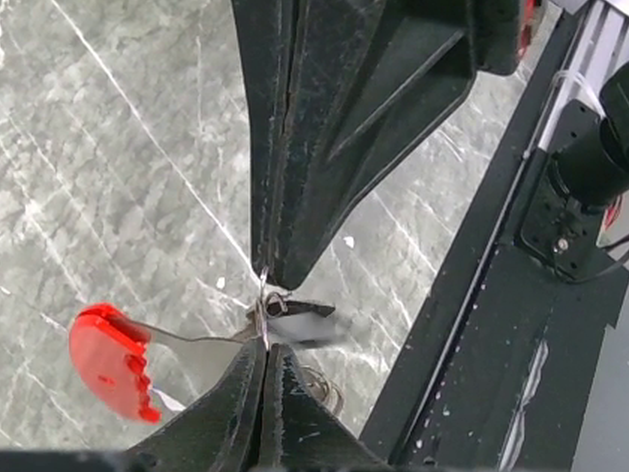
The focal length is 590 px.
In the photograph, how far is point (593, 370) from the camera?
0.47 meters

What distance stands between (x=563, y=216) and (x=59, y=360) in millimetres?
421

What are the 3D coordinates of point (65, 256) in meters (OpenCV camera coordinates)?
(-0.159, 0.013, 0.369)

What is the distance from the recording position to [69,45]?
441 millimetres

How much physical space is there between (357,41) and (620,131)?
16.36 inches

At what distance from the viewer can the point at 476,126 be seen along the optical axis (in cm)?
55.3

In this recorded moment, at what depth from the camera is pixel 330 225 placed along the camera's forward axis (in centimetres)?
15.7

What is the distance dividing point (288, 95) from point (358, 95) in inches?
0.69

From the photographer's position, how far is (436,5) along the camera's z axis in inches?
5.63

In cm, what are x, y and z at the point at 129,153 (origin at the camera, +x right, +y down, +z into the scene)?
(-13.2, -5.8, 41.8)

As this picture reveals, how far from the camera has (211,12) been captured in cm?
50.4

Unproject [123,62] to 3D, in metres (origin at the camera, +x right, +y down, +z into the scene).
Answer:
(-0.145, -0.131, 0.452)

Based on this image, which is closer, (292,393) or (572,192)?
(292,393)

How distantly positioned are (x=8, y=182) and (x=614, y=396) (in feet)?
1.56

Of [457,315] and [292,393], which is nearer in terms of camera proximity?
[292,393]

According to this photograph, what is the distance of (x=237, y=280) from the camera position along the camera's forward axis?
0.40 meters

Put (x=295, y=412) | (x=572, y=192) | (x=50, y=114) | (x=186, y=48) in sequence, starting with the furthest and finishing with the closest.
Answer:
1. (x=572, y=192)
2. (x=186, y=48)
3. (x=50, y=114)
4. (x=295, y=412)

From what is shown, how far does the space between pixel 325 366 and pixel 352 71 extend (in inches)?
11.69

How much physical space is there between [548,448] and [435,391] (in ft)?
0.32

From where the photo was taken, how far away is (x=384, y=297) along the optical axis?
0.44 metres

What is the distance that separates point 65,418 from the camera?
0.33m

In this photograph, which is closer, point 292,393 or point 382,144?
point 292,393

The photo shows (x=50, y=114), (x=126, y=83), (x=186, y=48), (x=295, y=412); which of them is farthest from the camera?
(x=186, y=48)
